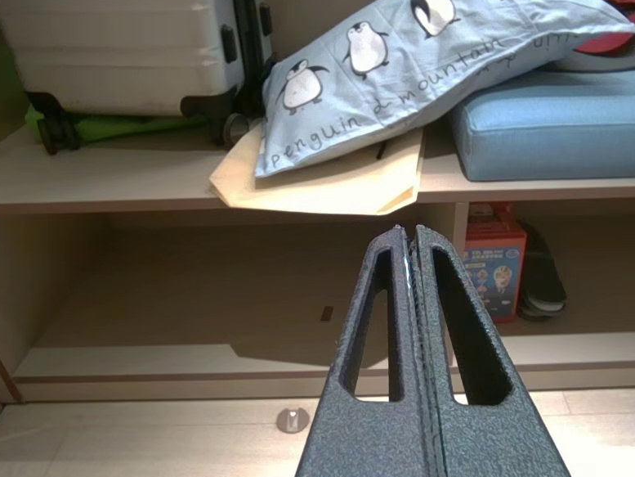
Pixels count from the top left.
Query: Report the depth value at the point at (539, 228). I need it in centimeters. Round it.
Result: 121 centimeters.
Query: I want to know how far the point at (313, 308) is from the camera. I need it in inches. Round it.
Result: 42 inches.
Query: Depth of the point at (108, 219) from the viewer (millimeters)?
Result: 1322 millimeters.
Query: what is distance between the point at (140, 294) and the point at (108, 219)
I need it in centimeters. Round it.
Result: 27 centimeters.
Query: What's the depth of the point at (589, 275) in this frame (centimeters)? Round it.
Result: 107 centimeters.
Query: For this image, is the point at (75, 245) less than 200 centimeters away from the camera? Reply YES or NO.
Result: YES.
